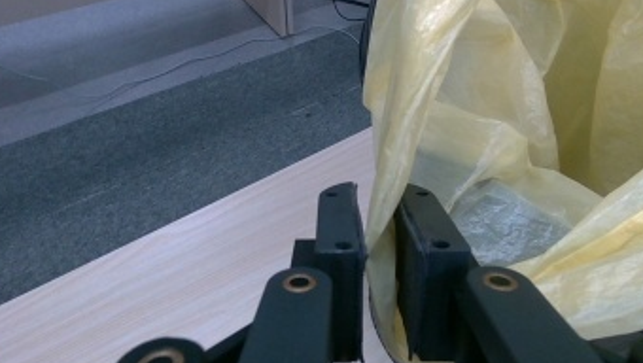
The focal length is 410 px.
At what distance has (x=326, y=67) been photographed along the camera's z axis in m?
1.637

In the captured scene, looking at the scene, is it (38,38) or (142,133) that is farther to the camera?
(38,38)

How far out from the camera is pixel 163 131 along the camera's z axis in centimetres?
141.2

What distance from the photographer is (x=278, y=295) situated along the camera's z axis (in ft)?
0.220

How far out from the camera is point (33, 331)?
1.183ft

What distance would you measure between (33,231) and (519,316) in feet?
4.532

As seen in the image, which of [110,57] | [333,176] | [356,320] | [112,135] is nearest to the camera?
[356,320]

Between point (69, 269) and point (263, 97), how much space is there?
2.697 feet

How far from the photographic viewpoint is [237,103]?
1.502m

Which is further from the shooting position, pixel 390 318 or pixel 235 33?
pixel 235 33

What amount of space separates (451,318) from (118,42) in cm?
196.0

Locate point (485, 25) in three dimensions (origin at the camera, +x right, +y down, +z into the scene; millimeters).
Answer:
(64, -61, 158)

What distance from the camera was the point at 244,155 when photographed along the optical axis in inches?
52.82

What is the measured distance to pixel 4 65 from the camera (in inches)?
64.12

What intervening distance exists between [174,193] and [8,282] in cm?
45.7

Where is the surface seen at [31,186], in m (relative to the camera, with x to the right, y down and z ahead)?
(-0.866, 0.015, 1.262)

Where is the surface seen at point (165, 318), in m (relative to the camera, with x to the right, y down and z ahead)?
(-0.138, 0.122, 0.367)

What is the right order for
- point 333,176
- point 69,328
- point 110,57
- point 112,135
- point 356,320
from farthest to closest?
point 110,57
point 112,135
point 333,176
point 69,328
point 356,320

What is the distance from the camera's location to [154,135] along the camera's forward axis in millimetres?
1400

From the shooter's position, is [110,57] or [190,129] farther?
[110,57]

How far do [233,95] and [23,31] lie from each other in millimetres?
998

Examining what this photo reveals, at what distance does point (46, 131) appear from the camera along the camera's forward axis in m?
1.409
